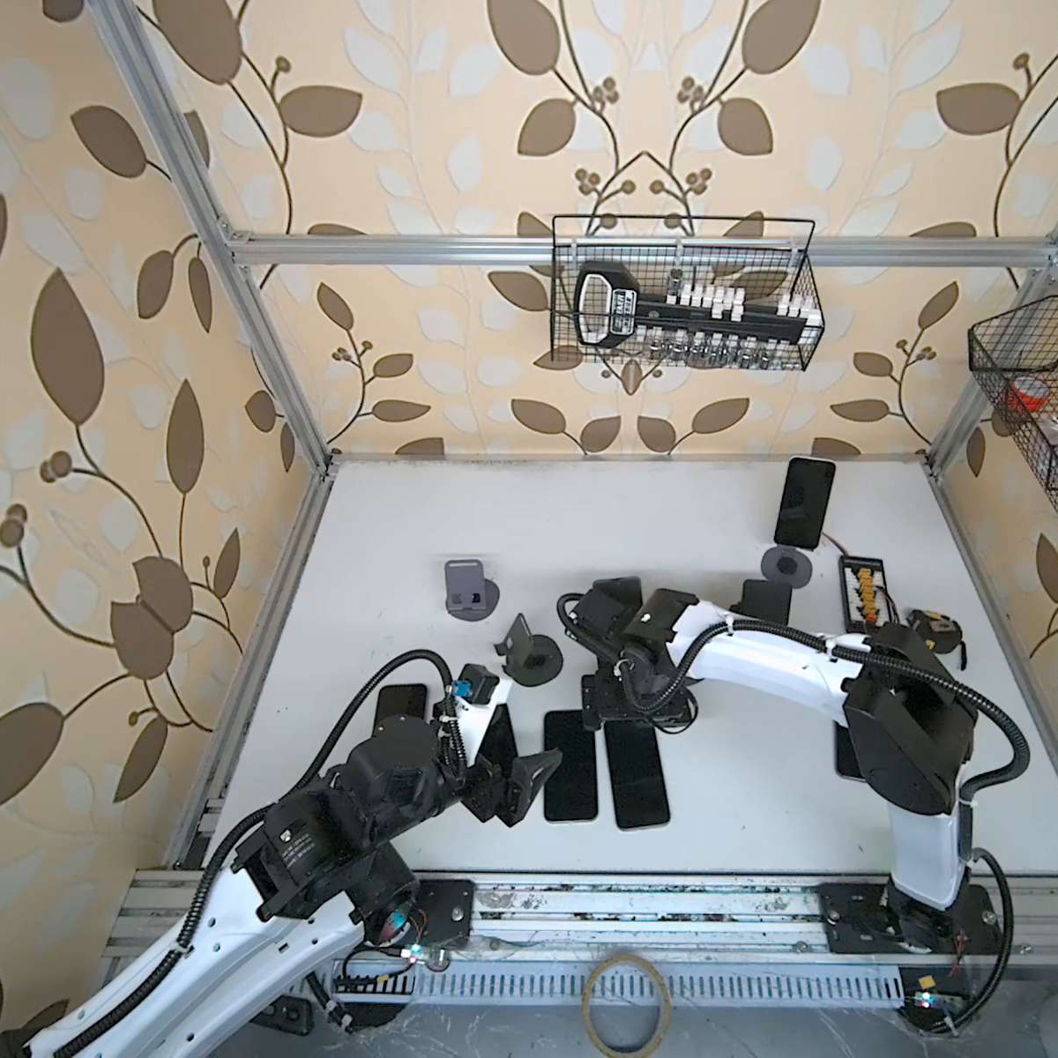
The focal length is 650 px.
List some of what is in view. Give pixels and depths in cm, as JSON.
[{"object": "far left black phone", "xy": [391, 698], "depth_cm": 93.4}, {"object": "grey round phone stand", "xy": [469, 595], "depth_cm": 99.0}, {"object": "rear tall black phone", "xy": [800, 521], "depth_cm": 99.6}, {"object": "black folding phone stand", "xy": [761, 599], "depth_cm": 91.5}, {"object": "black yellow tape measure", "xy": [937, 631], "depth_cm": 96.1}, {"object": "black centre phone stand", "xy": [628, 588], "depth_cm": 90.8}]
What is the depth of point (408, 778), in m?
0.54
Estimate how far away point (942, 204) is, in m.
0.90
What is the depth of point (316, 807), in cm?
55.5
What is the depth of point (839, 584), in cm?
104.8
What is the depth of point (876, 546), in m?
1.09
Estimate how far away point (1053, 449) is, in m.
0.71
